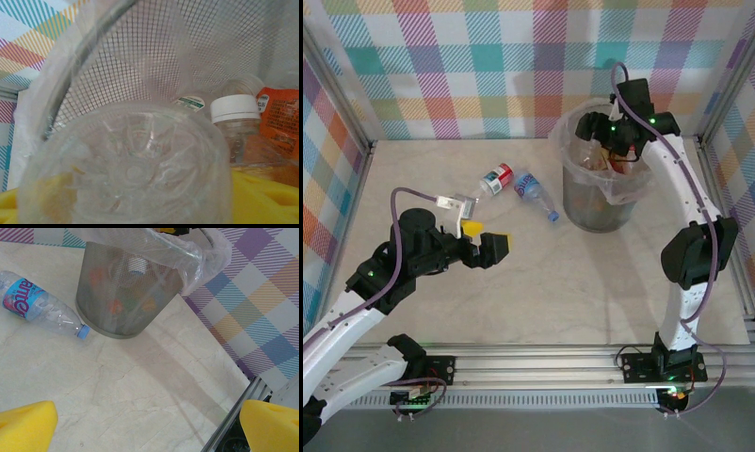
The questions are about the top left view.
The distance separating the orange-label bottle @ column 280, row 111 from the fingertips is 11cm.
